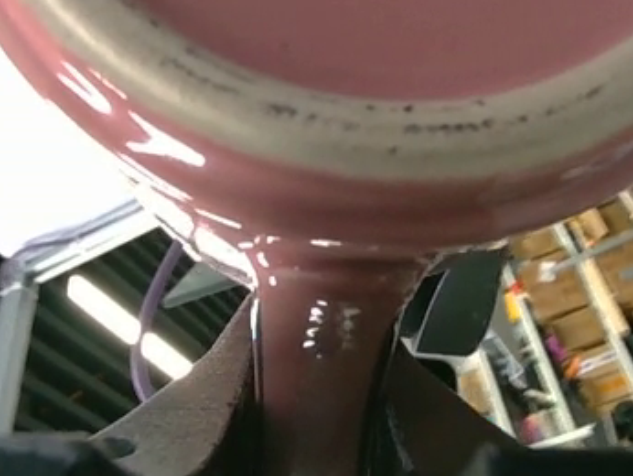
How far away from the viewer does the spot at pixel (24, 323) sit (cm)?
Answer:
95.2
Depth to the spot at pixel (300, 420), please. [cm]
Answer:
9.9
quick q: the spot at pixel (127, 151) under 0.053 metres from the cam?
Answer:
no
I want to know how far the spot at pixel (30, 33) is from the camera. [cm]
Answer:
7.4
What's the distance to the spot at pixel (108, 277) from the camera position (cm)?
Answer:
274.8
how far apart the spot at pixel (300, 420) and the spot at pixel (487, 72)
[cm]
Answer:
5.3
